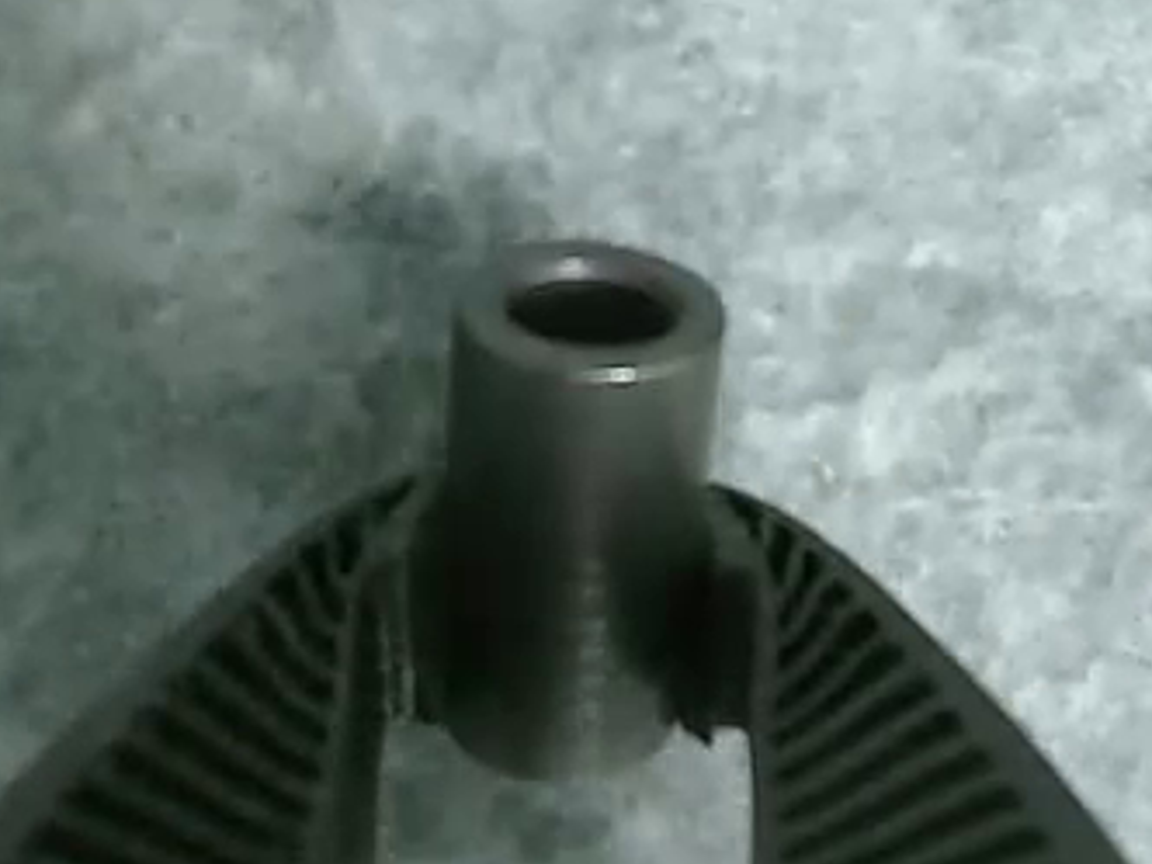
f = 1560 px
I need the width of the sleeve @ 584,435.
Approximately 2.0cm.
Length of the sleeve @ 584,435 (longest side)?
Around 3.6cm, longest side.
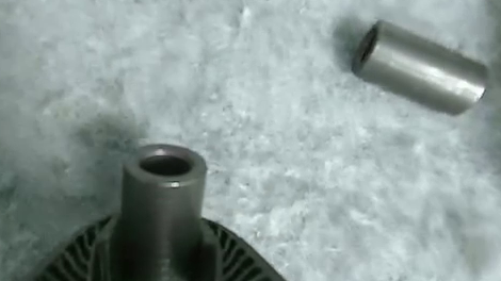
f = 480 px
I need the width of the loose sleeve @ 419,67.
Approximately 1.8cm.
